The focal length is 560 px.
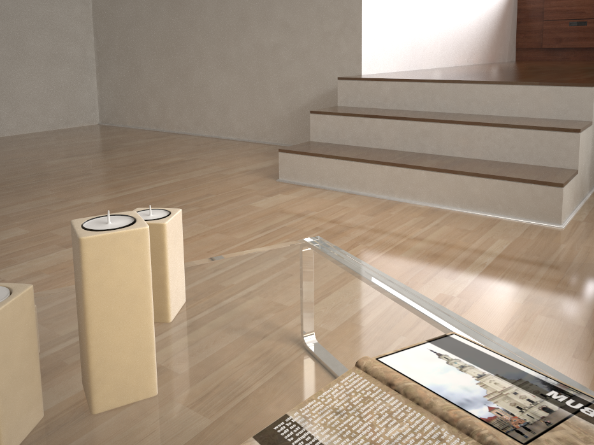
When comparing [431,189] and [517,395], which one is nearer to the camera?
[517,395]

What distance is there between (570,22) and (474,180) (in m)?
3.80

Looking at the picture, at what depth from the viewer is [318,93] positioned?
10.5ft

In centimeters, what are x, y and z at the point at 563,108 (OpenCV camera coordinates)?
(109, -46, 222)

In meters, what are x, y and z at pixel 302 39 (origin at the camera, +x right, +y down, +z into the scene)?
(0.03, -1.08, 3.17)

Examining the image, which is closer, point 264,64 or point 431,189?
point 431,189

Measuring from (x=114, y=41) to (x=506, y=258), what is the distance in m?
3.61

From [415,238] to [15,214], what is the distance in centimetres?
147

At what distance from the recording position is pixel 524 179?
6.25 feet

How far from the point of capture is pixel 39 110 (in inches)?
163

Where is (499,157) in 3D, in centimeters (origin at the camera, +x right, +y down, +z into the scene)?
(80, -25, 218)

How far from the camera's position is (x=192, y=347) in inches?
28.0

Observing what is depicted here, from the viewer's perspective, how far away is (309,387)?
0.63 m

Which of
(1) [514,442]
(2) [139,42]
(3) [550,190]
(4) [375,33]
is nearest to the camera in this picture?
(1) [514,442]

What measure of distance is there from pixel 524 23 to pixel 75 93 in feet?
13.6

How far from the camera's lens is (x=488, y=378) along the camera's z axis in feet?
1.85

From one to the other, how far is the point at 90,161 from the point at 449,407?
9.56 ft

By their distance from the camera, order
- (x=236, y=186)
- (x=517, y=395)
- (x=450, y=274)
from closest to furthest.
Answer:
(x=517, y=395) < (x=450, y=274) < (x=236, y=186)

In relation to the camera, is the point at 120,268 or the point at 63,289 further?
the point at 63,289

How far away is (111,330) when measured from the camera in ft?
1.89

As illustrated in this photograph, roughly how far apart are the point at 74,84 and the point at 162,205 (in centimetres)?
265

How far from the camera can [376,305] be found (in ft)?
2.64

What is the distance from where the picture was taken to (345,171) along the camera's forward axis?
2.34 metres
